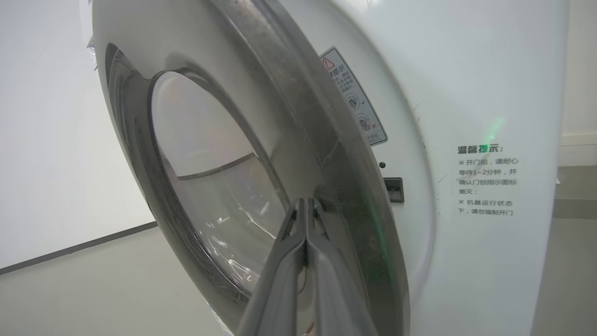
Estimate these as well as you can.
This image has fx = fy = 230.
From where the picture was taken, the surface at [42, 50] is about 918 mm away.
